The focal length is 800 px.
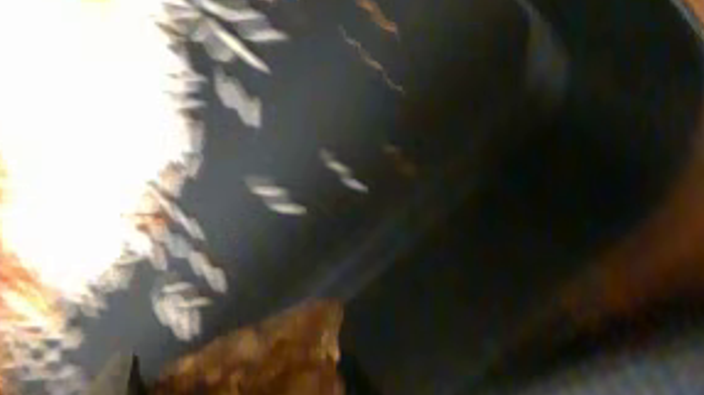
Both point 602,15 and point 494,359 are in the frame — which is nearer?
point 602,15

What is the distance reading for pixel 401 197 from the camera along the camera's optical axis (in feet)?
0.583

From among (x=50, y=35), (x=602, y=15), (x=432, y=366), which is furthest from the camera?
(x=432, y=366)

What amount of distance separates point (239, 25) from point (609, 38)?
7.3 centimetres

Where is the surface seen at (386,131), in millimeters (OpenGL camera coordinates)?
(7, 14, -170)

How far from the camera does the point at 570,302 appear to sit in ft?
0.655

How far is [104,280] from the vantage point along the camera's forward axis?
0.556ft

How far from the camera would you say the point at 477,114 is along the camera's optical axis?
0.568ft

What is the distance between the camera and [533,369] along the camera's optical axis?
0.205m

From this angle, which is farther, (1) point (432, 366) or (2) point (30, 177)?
(1) point (432, 366)

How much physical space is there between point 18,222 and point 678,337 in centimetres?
15.8

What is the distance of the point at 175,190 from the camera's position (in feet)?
0.540

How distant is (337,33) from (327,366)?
88 millimetres

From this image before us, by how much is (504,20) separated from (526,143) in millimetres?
28

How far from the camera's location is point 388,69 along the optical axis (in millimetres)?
165

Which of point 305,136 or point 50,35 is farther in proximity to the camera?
point 305,136

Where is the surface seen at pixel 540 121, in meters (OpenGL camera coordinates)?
(0.040, 0.017, -0.176)

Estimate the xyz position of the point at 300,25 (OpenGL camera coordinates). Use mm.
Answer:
(-10, 34, -156)

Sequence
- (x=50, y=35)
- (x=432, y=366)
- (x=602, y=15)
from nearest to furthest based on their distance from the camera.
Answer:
(x=50, y=35) → (x=602, y=15) → (x=432, y=366)

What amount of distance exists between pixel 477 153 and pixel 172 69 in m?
0.068

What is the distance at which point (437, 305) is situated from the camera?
7.27 inches

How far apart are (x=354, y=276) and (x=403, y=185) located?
0.024 metres

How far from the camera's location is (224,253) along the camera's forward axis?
0.174 meters
